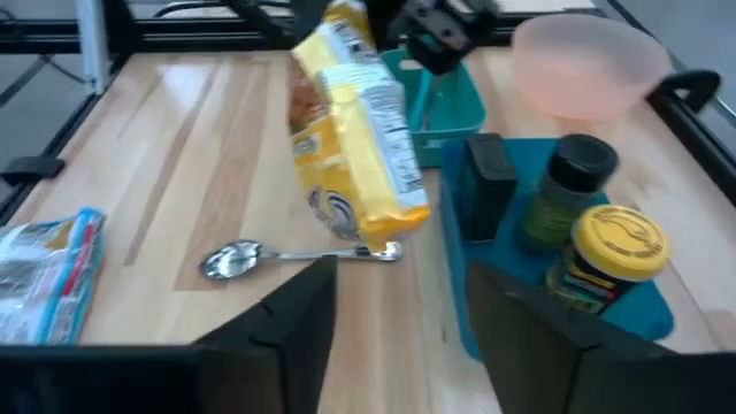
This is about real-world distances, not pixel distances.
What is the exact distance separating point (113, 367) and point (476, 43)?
246 millimetres

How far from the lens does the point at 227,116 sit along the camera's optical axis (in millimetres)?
470

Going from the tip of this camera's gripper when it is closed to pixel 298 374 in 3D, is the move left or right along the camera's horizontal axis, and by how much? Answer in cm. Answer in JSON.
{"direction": "left", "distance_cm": 2.4}

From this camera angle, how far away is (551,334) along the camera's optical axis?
6.4 cm

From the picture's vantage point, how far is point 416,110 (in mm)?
417

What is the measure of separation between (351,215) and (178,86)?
47.7cm

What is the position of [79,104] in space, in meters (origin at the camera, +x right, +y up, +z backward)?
(-0.380, 0.139, -0.487)

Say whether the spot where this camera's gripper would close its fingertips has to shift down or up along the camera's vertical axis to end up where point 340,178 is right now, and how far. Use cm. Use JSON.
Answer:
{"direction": "up", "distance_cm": 3.1}

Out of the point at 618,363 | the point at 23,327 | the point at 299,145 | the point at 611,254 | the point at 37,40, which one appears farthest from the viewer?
the point at 37,40

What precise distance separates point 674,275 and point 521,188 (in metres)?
0.148

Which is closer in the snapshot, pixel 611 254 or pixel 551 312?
pixel 551 312

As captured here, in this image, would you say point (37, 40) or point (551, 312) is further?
point (37, 40)

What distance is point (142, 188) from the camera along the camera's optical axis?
0.393m

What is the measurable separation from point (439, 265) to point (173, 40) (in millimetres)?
525

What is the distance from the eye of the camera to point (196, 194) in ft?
1.270

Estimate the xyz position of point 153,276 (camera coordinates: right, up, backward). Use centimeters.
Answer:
(-19.0, -5.9, -32.7)

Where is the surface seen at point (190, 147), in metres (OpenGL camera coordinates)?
(-0.208, 0.072, -0.432)

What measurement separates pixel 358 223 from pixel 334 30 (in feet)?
0.263

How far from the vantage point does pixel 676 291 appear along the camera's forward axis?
0.314 m

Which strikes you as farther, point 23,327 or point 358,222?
point 23,327

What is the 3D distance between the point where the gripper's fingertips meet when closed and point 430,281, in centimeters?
22.2

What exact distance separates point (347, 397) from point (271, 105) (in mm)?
363

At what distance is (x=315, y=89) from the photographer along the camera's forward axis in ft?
0.496

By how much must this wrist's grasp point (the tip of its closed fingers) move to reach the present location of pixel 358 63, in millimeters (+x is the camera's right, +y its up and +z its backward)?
(-15, 78, -42)

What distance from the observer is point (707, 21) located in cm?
255.7

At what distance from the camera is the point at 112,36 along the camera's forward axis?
541 millimetres

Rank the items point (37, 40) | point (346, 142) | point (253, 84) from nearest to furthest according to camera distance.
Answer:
point (346, 142) < point (253, 84) < point (37, 40)
